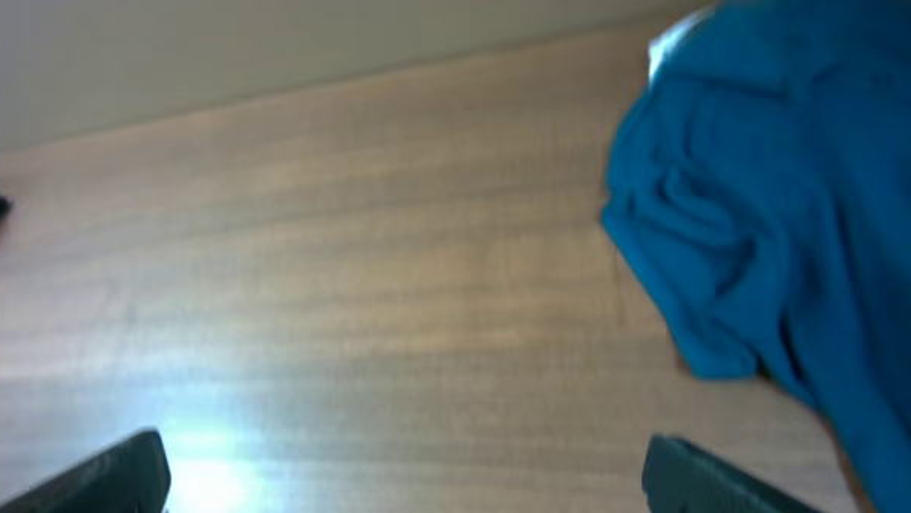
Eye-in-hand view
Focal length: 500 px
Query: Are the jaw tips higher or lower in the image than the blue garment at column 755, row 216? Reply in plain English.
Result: The jaw tips are lower in the image.
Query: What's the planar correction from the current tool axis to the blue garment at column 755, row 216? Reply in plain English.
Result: In the gripper's own frame, pointing the fingers straight at the blue garment at column 755, row 216 calls for a shift of 0.233 metres right and 0.034 metres down.
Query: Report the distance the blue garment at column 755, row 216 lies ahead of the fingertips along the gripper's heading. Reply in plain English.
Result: Along where the gripper points, the separation between its tips and the blue garment at column 755, row 216 is 0.256 metres.
